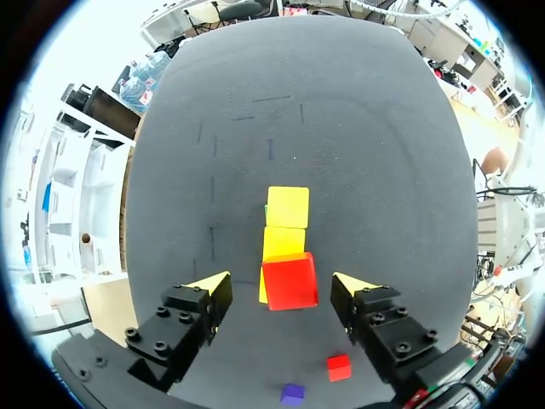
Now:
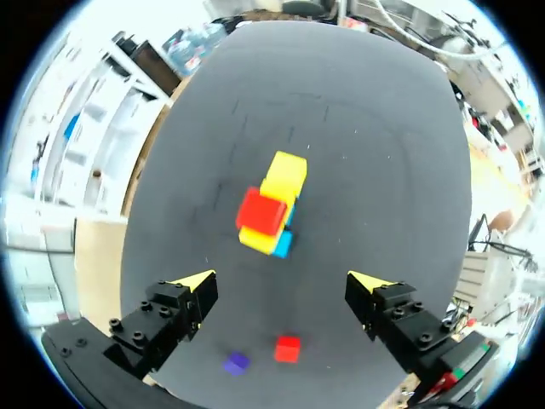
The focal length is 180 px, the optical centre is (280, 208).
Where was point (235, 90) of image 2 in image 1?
[194, 115]
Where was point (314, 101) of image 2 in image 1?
[284, 103]
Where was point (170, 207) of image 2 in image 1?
[167, 264]
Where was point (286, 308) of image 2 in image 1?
[323, 330]
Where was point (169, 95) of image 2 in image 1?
[132, 136]
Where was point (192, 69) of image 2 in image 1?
[147, 104]
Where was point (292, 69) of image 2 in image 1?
[249, 74]
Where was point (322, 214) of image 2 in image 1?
[332, 226]
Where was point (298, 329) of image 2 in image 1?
[341, 344]
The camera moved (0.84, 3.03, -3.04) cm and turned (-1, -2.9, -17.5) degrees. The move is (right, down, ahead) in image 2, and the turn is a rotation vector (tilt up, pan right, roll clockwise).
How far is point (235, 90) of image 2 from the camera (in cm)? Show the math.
Same point in image 1: (194, 115)
Lens distortion: too large to triangulate
Depth by eye ≈ 29.4 cm
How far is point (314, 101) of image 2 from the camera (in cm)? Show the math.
Same point in image 1: (284, 103)
Lens distortion: too large to triangulate
Depth by eye ≈ 26.7 cm
